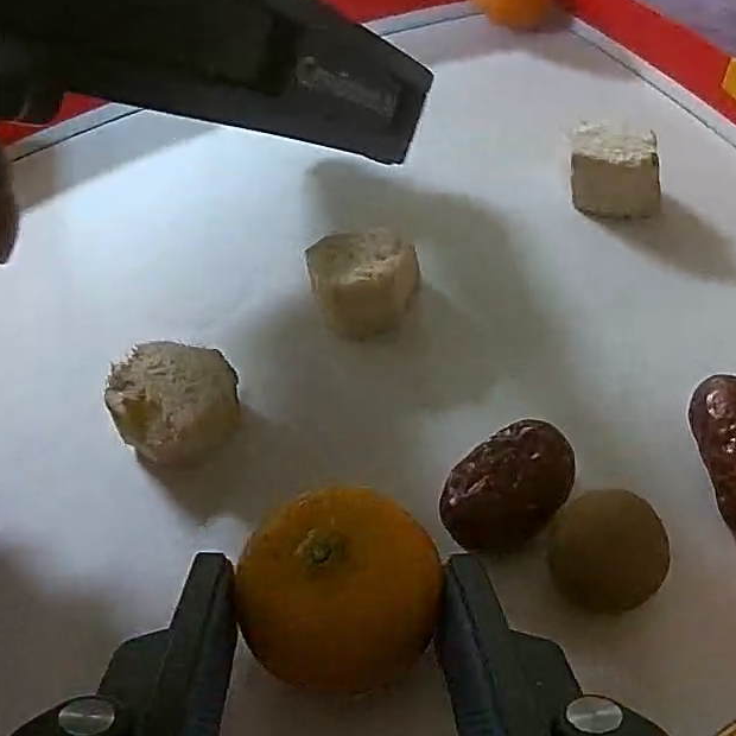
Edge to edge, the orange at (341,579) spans 1.2 inches.
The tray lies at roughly 5.7 inches from the camera.
